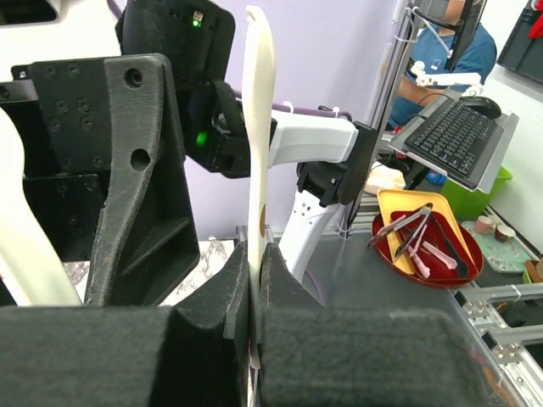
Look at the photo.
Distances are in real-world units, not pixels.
point-to-point distance point <352, 107>–point <81, 370>:
778 millimeters.
point <512, 107> → point <505, 40> length:
490 millimeters.
camera range to point <278, 80>:
672 millimeters.
depth separation point <352, 107> to point <512, 107>:
1716 millimeters.
distant one of point <81, 370>, point <331, 287>:
Point <331, 287>.
measured distance point <433, 299> to point <331, 287>:
253 millimeters.
far object point <505, 40> vs point <433, 299>:
Point <505, 40>.
